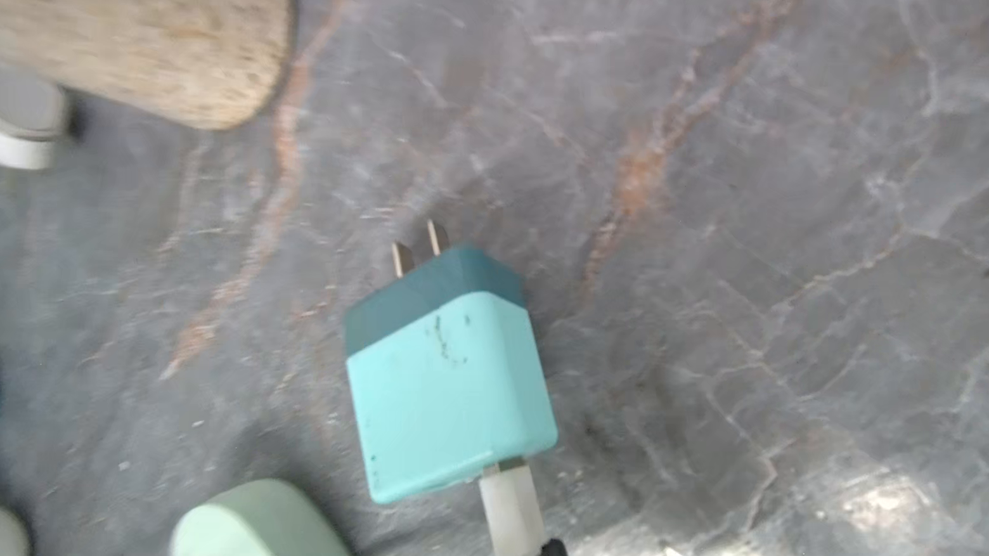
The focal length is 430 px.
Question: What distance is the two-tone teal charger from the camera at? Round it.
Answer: Roughly 9 centimetres

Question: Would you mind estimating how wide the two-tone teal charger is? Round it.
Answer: Roughly 4 centimetres

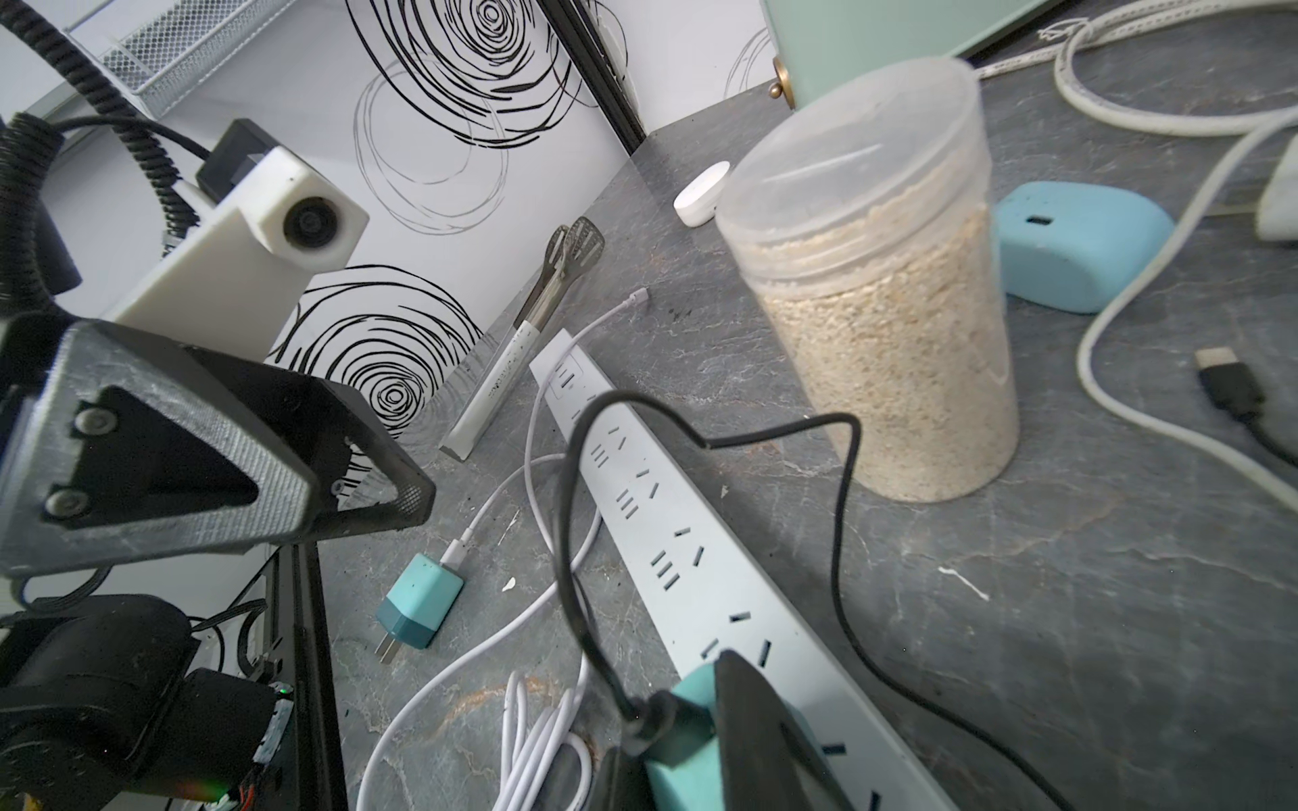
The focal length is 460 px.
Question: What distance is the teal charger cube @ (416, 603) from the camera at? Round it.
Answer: Roughly 29 centimetres

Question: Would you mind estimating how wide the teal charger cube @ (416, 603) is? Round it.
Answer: Roughly 4 centimetres

